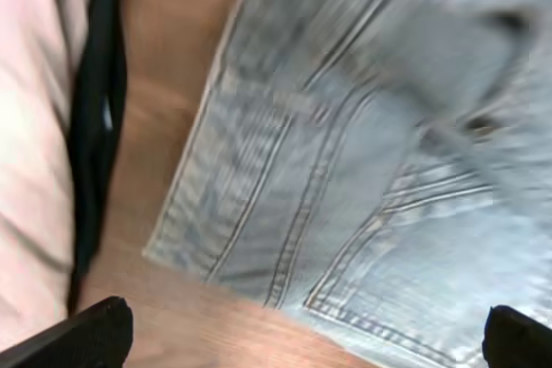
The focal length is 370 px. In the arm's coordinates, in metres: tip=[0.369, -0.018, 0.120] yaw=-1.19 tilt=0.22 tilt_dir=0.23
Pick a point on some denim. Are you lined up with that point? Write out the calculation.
Denim: at (425, 176)
Where the gripper would land: (302, 191)
Gap right in the image ≈ 0.073 m
Gap up in the image ≈ 0.010 m
Image right, in the arm's axes = (cos(yaw), sin(yaw)) = (cos(-1.19), sin(-1.19)) = (0.372, -0.928)
Image up, in the arm's axes = (-sin(yaw), cos(yaw)) = (0.928, 0.372)
Move = gap right × image right + gap up × image up = 0.073 × (0.372, -0.928) + 0.010 × (0.928, 0.372) = (0.036, -0.064) m
Target = tip + move = (0.369, -0.018) + (0.036, -0.064) = (0.405, -0.082) m
Distance to move = √(0.036² + (-0.064)²) = 0.073 m
Lined up (within 0.02 m)? 0.073 ≥ 0.02, so no
